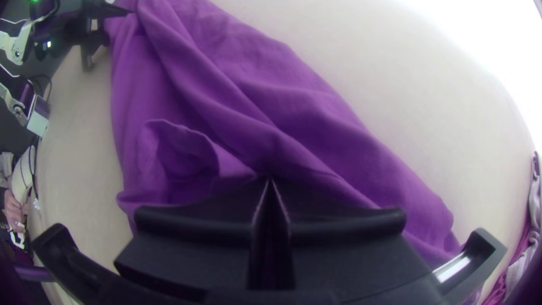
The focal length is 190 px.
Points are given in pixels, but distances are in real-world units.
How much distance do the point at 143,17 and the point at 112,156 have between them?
0.17 m

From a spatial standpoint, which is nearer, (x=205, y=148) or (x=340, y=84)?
(x=205, y=148)

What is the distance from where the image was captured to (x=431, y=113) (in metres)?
0.13

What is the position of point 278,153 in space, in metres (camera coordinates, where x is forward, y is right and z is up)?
(0.105, 0.003, -0.013)

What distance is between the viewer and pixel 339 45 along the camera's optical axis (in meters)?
0.16

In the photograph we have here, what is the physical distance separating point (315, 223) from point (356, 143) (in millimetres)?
78

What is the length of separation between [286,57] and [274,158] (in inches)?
3.06

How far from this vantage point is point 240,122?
114 millimetres

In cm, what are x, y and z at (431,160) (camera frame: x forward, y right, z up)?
(11.2, 12.5, -2.4)

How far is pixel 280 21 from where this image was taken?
0.18m

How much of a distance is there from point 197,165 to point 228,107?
0.04 m

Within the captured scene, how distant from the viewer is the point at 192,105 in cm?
13.0

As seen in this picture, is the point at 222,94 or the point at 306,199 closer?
the point at 306,199

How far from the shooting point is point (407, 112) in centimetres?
12.9

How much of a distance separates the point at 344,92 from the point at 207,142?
106 millimetres

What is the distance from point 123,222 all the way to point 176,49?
162 mm

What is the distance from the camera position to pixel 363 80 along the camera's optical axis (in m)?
0.14

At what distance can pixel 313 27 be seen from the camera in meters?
0.17

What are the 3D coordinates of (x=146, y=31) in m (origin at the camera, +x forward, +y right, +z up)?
(0.168, -0.144, 0.113)

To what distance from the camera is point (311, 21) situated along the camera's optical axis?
0.578ft

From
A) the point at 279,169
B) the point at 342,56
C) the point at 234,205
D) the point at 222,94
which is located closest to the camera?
the point at 234,205

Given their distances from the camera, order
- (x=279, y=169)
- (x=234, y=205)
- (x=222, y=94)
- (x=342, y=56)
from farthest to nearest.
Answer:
(x=342, y=56) → (x=222, y=94) → (x=279, y=169) → (x=234, y=205)

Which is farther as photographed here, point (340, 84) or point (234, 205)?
point (340, 84)
